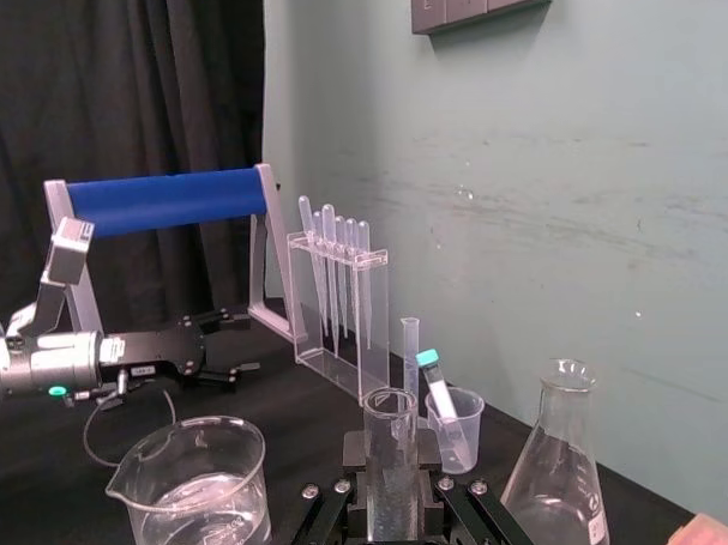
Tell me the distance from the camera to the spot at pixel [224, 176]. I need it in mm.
708 mm
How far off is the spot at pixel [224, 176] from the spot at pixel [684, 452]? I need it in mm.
777 mm
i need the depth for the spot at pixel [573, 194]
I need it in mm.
728 mm
